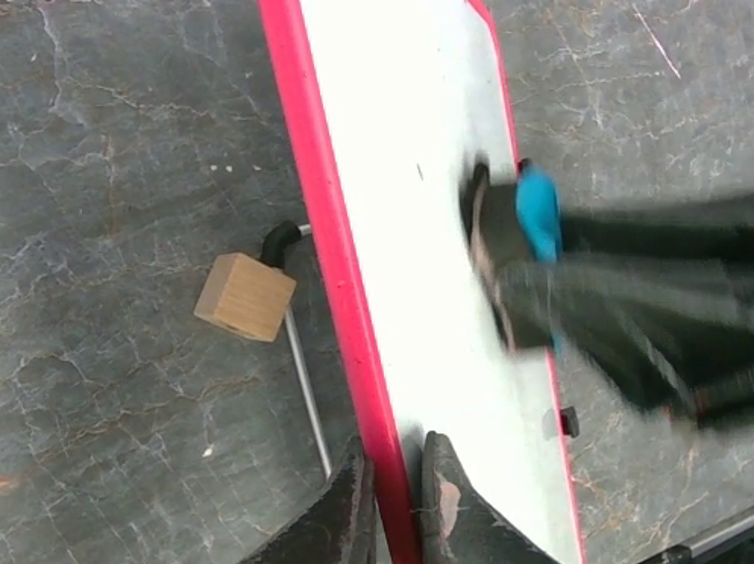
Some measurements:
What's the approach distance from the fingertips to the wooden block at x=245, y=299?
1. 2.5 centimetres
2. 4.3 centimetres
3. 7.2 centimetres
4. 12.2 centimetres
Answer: 4.
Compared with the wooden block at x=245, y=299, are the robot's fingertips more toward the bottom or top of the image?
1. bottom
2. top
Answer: 1.
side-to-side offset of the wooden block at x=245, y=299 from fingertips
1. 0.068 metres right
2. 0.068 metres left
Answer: 2.
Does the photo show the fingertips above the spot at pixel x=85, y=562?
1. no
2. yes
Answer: 2.
